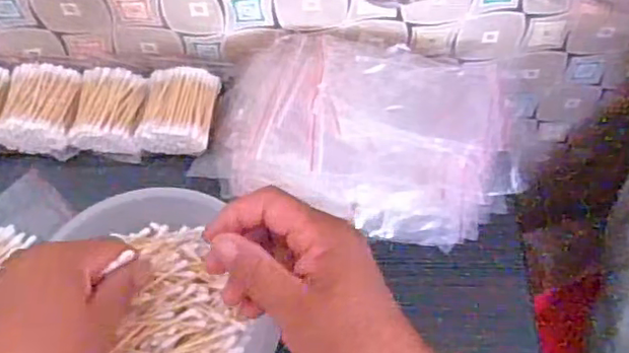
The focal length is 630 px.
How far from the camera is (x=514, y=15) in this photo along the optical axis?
549mm

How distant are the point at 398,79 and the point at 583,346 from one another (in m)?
0.382

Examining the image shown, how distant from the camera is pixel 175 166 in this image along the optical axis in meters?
0.540

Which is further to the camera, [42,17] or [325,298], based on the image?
[42,17]

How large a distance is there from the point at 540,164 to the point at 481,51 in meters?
0.207

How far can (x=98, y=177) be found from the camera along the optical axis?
0.528 meters

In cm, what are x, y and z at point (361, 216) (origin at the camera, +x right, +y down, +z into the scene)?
(3.7, 3.2, 49.4)

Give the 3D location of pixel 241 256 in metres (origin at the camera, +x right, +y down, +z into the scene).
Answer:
(-0.038, 0.042, 0.331)

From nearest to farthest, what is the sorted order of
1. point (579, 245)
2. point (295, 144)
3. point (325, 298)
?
point (325, 298) < point (295, 144) < point (579, 245)

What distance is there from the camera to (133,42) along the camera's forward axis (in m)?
0.547

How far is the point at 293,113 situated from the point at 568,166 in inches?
14.17

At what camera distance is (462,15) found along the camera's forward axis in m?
0.540

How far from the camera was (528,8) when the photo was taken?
54.4 centimetres

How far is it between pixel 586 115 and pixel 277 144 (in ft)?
1.209

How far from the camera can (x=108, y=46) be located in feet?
1.799

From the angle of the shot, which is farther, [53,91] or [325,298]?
[53,91]

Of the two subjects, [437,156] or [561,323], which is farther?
[561,323]

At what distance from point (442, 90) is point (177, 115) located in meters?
0.221

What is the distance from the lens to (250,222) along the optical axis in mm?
342

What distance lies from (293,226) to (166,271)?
0.464ft

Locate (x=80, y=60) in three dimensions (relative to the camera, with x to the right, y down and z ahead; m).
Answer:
(-0.208, -0.103, 0.556)

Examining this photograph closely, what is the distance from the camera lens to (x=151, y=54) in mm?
559

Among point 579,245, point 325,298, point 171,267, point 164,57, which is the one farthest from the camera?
point 579,245
